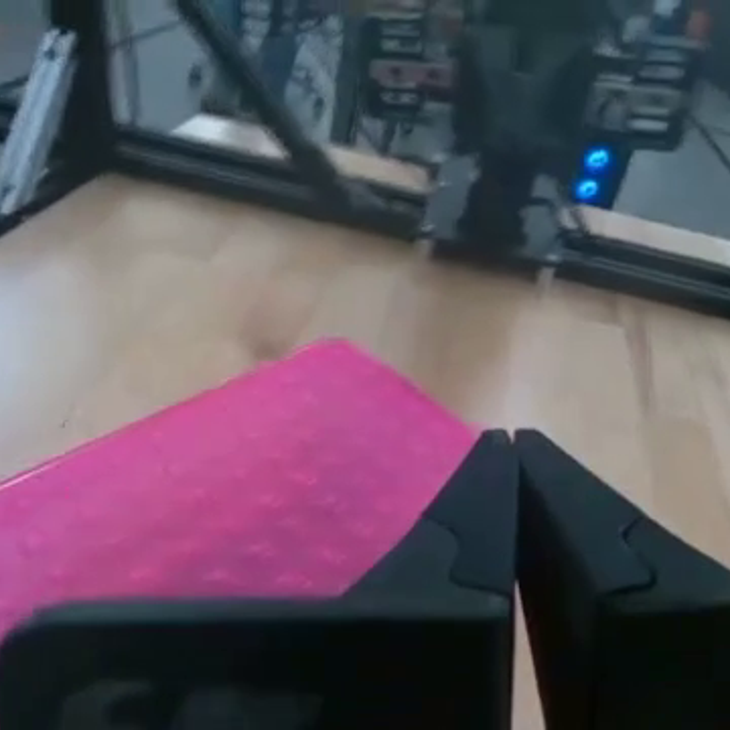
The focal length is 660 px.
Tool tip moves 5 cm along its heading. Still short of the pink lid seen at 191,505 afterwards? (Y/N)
Y.
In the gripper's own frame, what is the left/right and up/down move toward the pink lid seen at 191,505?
Left: 4.2 in, down: 3.1 in.
